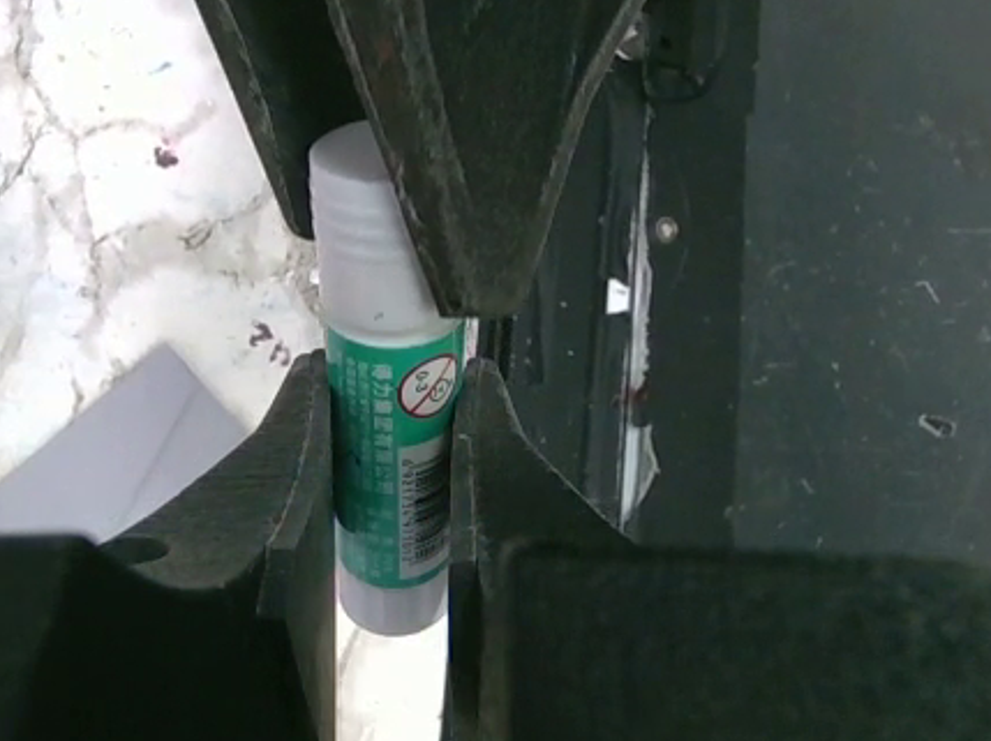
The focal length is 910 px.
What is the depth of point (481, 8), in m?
0.094
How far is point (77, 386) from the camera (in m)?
0.334
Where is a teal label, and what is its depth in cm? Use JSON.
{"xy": [389, 393], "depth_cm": 11.9}
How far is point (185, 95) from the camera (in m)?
0.364
